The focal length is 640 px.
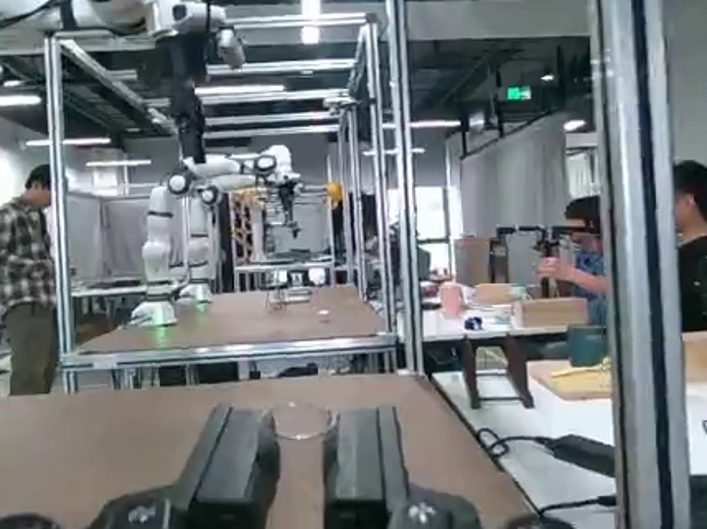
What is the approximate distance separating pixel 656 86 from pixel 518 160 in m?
6.290

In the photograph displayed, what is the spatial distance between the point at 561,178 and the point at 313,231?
2.584 metres

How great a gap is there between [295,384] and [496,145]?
17.696ft

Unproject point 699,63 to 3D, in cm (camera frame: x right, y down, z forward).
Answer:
(281.4, -163.9, 513.2)

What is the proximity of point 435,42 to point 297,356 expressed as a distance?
4.239 meters

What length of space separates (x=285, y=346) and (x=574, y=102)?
5308 mm

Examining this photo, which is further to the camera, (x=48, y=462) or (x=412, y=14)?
(x=412, y=14)

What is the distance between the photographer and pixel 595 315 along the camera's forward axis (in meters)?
2.275

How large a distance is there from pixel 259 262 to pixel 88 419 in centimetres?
513.5

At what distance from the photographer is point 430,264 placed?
6385 millimetres

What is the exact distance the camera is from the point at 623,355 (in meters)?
0.480

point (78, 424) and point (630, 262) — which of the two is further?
point (78, 424)

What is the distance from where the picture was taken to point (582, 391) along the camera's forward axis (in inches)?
53.89

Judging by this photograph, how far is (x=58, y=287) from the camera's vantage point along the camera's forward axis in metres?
2.374

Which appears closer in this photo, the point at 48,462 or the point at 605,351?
the point at 48,462

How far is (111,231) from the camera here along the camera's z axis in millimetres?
5483

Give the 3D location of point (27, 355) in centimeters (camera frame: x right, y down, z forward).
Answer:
(-181.8, 50.4, 352.5)

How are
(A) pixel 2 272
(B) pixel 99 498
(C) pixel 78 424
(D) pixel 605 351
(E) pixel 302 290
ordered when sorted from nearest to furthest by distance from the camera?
(B) pixel 99 498 < (C) pixel 78 424 < (D) pixel 605 351 < (A) pixel 2 272 < (E) pixel 302 290

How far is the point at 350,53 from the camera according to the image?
3187 millimetres

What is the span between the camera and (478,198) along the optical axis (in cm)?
650.7

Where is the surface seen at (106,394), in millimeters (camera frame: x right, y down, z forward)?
(-626, 329, 1613)

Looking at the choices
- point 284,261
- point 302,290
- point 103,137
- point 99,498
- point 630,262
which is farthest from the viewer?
point 284,261

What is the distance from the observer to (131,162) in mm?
5922
